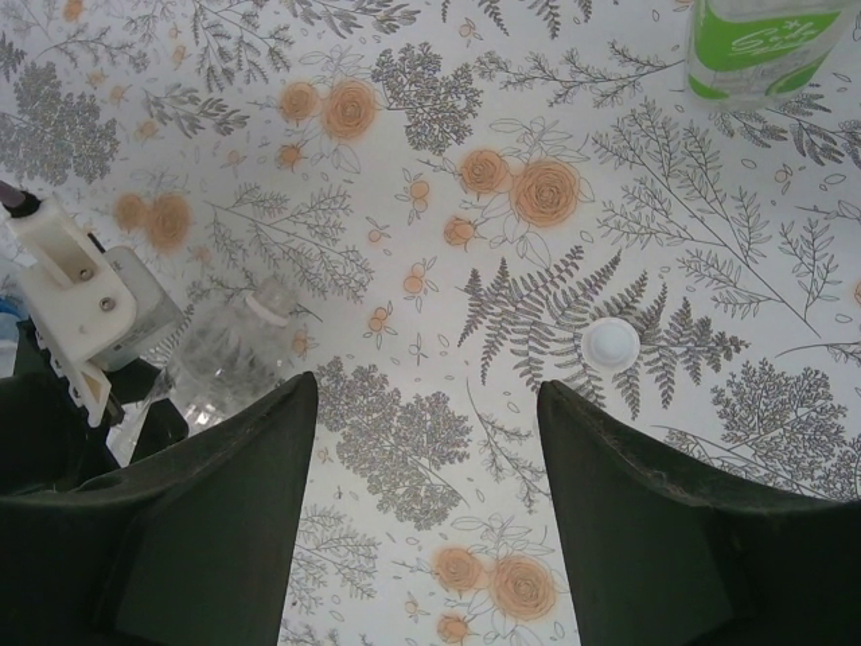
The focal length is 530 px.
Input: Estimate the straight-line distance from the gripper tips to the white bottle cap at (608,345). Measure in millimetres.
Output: roughly 177 millimetres
